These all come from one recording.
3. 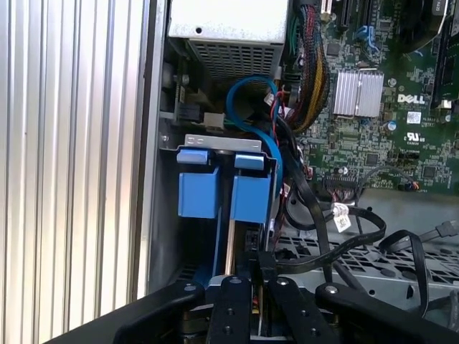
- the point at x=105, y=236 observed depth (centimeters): 34.4
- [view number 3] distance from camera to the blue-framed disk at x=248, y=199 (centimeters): 16.2
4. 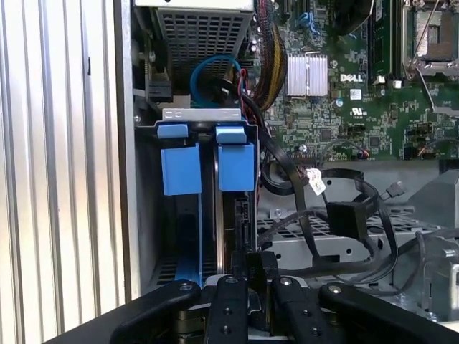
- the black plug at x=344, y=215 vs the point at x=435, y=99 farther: point at x=435, y=99
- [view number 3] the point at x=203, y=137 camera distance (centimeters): 16.3
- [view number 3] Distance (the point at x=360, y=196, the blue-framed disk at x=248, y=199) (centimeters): 19.1
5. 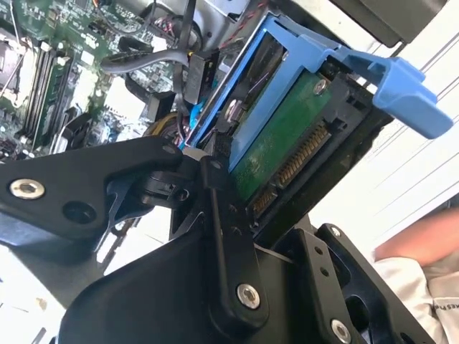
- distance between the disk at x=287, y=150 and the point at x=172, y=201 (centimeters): 4.6
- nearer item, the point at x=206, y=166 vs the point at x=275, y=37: point at x=206, y=166
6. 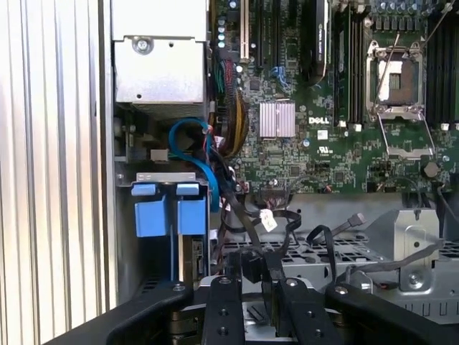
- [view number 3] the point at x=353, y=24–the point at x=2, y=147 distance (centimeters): 42.1
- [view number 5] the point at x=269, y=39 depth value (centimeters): 15.5
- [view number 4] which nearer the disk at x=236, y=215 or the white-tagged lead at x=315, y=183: disk
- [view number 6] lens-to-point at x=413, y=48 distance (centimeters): 35.5
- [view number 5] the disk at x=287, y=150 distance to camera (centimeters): 10.0
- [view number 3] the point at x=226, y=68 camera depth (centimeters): 19.7
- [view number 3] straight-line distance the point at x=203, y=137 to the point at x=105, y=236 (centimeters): 24.6
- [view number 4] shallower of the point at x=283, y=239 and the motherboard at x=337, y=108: point at x=283, y=239
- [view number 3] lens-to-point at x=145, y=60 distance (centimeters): 32.5
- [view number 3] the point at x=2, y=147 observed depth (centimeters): 34.3
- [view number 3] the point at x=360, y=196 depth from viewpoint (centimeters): 30.2
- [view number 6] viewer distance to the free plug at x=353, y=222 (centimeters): 35.0
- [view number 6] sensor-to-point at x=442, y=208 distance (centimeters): 37.1
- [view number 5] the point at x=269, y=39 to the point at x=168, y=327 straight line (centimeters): 14.7
